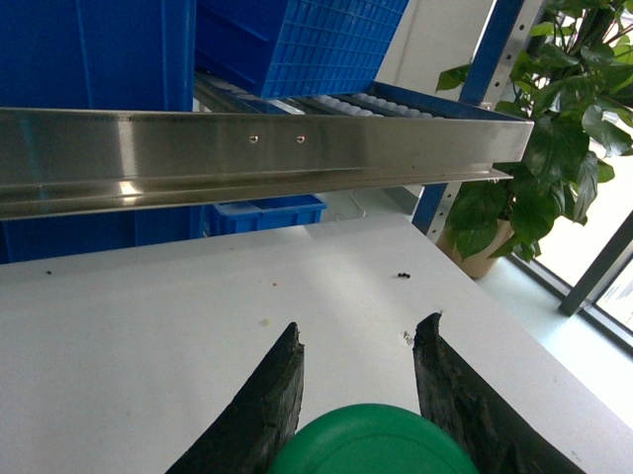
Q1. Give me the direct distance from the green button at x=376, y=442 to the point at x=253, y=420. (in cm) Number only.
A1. 2.1

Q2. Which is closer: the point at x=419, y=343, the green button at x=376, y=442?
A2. green button at x=376, y=442

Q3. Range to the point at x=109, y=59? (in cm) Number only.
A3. 34.3

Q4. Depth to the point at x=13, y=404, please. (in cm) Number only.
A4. 30.8

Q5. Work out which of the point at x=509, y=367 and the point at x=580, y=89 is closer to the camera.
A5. point at x=509, y=367

